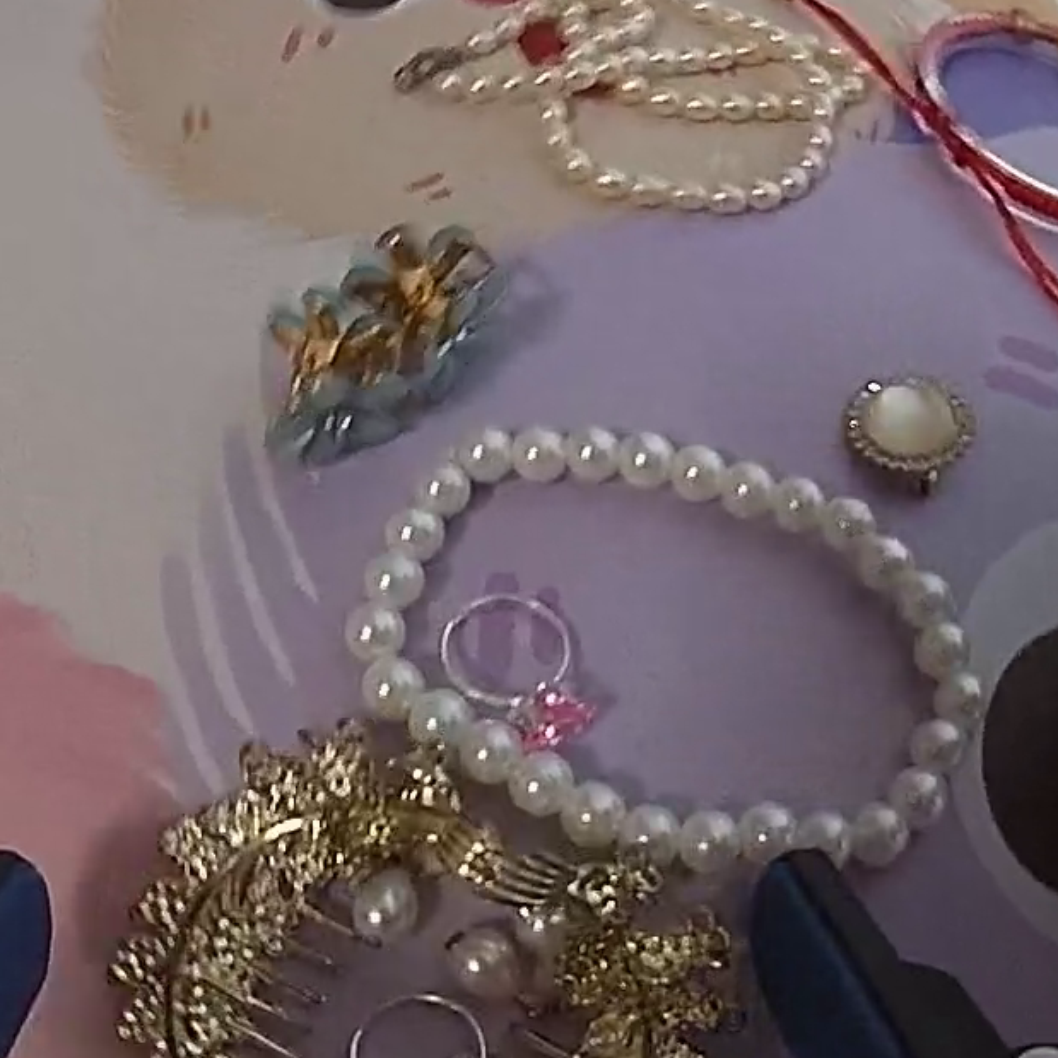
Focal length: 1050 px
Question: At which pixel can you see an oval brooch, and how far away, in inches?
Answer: (906, 429), 5.7 inches

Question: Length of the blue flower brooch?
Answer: 1.5 inches

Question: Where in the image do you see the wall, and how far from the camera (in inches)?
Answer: Not found

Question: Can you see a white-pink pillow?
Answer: No

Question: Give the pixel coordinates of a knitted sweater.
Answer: Not in the image

